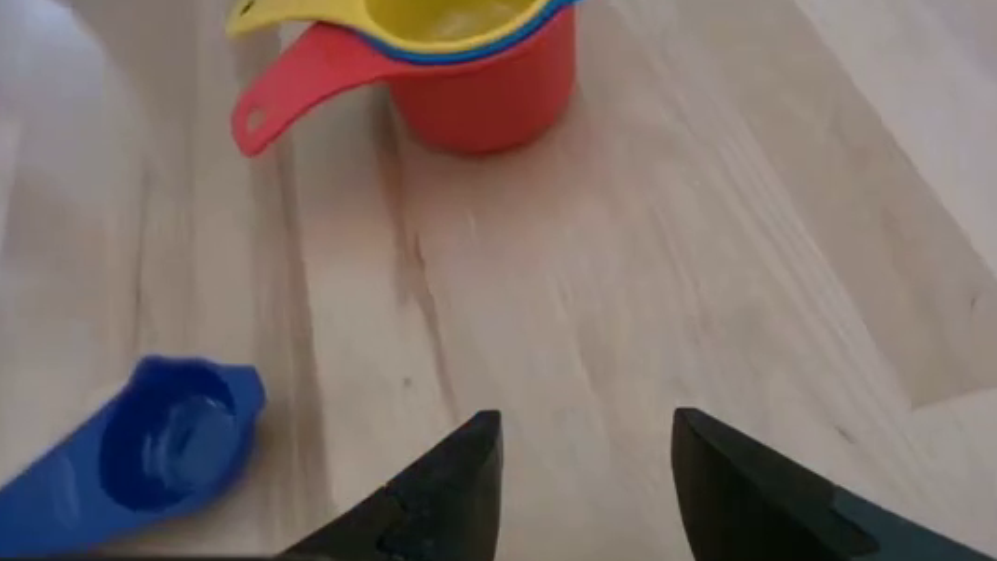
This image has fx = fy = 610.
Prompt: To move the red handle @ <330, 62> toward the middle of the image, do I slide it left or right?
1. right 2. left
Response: 1

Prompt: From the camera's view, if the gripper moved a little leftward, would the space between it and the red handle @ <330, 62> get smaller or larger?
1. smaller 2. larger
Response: 1

